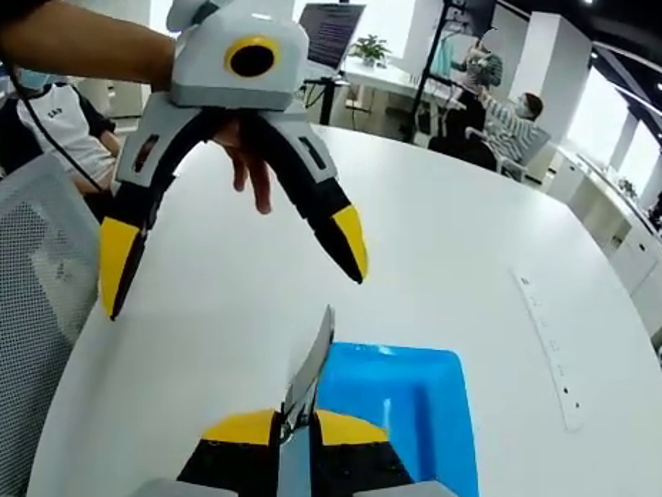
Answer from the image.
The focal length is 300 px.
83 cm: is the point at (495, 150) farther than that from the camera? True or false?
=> true
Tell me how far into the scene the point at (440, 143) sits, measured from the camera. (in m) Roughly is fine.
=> 2.13 m
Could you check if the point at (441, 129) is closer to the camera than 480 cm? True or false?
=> true
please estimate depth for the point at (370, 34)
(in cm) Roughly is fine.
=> 249 cm
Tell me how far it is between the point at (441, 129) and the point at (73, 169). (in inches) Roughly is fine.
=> 93 in
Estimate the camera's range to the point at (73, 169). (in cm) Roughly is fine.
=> 61 cm
